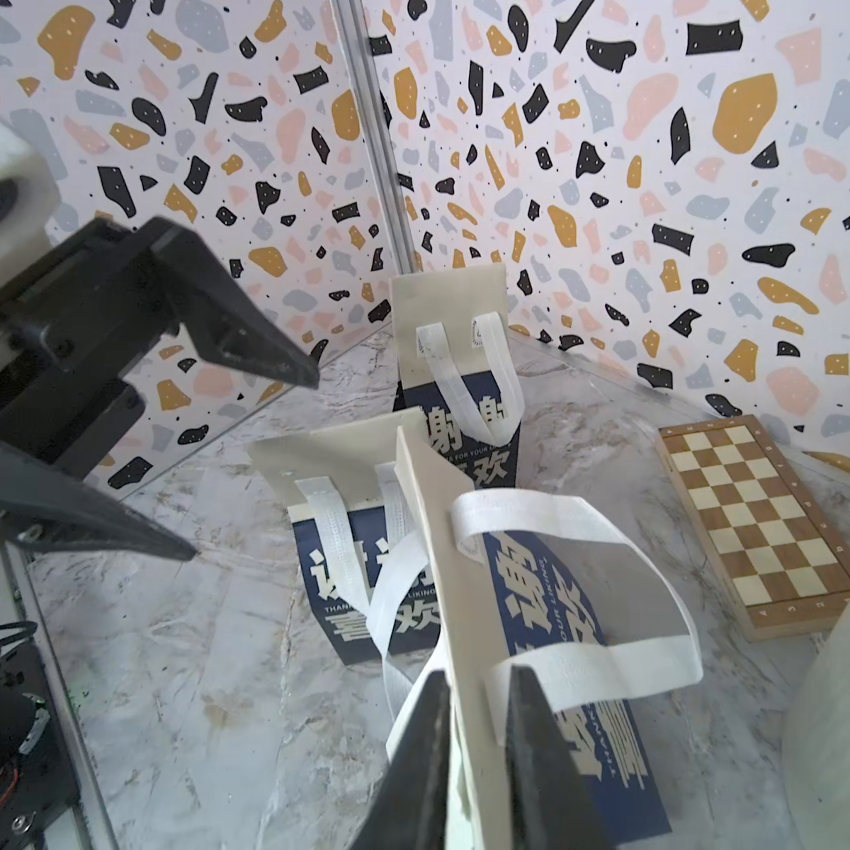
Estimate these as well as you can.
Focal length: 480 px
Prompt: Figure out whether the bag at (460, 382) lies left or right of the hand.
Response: left

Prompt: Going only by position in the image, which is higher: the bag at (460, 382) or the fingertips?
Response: the bag at (460, 382)

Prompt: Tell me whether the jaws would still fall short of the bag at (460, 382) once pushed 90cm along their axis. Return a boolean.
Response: false

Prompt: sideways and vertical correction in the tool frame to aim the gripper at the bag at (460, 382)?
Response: left: 2.5cm and down: 9.0cm

